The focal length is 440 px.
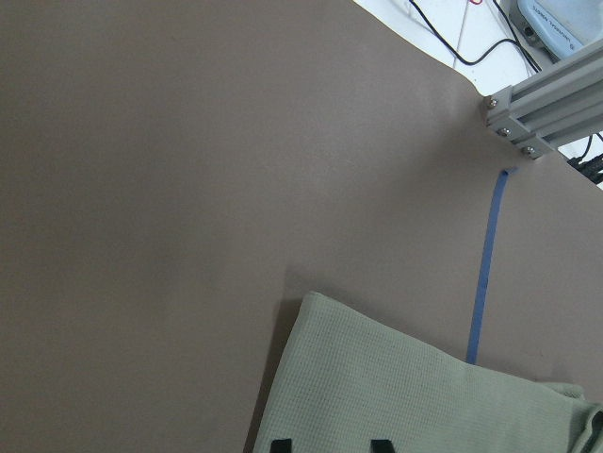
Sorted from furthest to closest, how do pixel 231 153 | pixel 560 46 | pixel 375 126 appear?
pixel 560 46
pixel 375 126
pixel 231 153

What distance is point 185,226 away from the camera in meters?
0.244

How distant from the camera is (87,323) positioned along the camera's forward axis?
0.212 metres

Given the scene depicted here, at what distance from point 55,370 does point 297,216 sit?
0.503ft

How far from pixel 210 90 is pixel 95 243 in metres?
0.114

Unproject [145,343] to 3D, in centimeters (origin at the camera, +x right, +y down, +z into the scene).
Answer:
(-7.9, 5.8, 22.2)

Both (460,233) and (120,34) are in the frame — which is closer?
(120,34)

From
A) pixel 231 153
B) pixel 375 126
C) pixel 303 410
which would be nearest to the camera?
pixel 303 410

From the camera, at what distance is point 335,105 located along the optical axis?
0.311 m

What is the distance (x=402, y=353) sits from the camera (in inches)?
10.74

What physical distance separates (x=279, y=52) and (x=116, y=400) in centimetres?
23.2

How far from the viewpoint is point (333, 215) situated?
29.1cm

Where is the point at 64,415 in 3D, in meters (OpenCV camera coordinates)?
(-0.109, 0.085, 0.200)

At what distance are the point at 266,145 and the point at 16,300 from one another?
158 mm

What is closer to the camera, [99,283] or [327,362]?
[99,283]

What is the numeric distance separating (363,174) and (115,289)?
17.7 cm

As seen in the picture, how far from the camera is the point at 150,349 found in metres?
0.223

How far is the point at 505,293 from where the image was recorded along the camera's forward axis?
13.93 inches

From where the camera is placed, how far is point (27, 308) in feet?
0.662

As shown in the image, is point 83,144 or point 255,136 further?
point 255,136

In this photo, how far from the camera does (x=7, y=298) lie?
0.652ft

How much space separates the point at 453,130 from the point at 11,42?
1.008ft

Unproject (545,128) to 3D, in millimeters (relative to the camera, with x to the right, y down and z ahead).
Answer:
(201, -83, 361)
